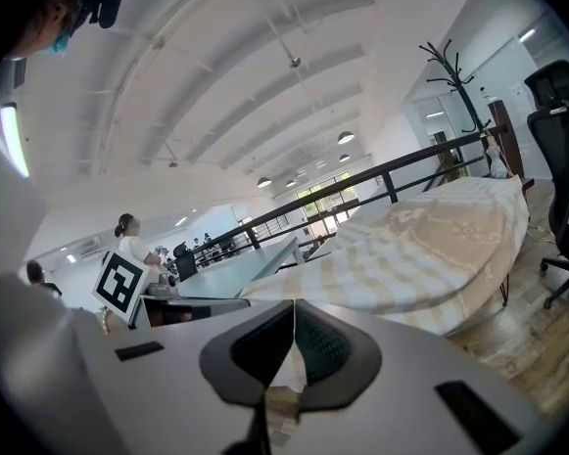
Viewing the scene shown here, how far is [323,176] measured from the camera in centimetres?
634.8

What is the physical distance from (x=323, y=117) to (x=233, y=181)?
156.44 inches

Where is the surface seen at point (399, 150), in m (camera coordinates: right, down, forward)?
(3.095, -2.143, 3.124)

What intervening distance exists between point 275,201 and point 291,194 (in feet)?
2.608

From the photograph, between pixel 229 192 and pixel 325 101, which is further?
pixel 229 192

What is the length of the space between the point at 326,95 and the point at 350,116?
1594 millimetres

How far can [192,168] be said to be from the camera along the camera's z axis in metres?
4.230

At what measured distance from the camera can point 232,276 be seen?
0.797 metres

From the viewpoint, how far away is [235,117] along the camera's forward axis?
3.141 metres

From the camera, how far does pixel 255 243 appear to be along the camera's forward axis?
62.11 inches

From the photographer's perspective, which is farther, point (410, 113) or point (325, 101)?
point (325, 101)

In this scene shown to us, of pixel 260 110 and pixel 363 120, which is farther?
pixel 363 120

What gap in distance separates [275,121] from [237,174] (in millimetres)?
2699

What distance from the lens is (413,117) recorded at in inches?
85.14

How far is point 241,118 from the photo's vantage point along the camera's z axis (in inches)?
125.13

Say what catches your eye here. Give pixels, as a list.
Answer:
- cloth (428, 254)

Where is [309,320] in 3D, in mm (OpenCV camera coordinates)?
(16, 61, 86)

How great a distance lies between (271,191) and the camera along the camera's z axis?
672.1 cm
